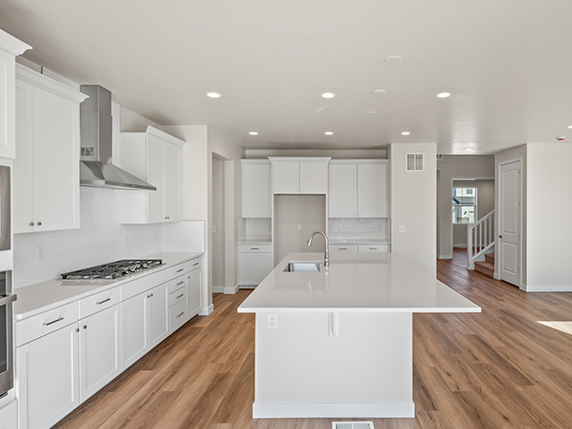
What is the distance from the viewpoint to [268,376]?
2507 mm

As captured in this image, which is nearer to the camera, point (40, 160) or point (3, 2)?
point (3, 2)

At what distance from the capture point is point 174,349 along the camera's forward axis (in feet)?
12.5

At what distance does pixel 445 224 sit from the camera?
9.84m

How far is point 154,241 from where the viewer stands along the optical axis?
4809mm

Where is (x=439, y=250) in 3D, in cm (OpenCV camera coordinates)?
(440, 102, 983)

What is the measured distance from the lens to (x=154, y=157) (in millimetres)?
4220

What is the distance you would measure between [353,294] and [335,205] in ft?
13.5

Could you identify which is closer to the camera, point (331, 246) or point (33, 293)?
point (33, 293)

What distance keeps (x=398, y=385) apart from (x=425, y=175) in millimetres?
4112

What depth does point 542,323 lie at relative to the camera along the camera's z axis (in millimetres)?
4097

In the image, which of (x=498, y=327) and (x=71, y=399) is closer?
(x=71, y=399)

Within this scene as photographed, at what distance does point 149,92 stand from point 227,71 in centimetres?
104

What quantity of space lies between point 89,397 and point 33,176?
5.37 feet

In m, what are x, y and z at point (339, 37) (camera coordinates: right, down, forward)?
(0.35, -1.14, 2.27)

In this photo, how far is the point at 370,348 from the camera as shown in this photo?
2417mm

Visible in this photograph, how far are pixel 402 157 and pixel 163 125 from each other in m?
3.62

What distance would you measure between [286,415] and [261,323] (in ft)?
2.12

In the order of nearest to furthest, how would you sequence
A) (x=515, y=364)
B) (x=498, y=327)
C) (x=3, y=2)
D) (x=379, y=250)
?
(x=3, y=2) < (x=515, y=364) < (x=498, y=327) < (x=379, y=250)

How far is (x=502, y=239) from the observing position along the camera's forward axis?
6632mm

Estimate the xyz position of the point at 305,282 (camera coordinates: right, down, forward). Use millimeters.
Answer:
(160, 498, 2665)

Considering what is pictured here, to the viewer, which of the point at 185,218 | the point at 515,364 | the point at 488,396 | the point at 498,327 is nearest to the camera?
the point at 488,396

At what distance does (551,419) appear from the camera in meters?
2.23
